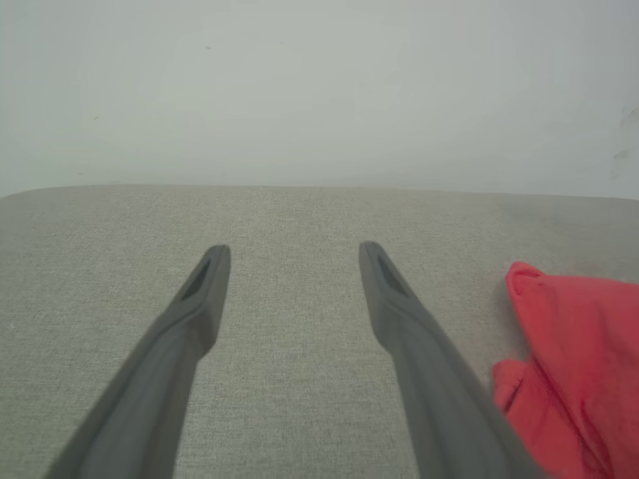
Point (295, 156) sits 24.6 inches from the camera.
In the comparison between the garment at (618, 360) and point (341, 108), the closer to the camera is the garment at (618, 360).
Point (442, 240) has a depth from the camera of 14.6 inches.
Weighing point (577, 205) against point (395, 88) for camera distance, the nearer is point (577, 205).
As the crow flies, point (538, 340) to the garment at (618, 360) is 1.8 inches.
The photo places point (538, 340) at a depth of 9.1 inches.
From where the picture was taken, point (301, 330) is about 10.2 inches away.
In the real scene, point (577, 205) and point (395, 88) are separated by 13.5 inches, point to point.
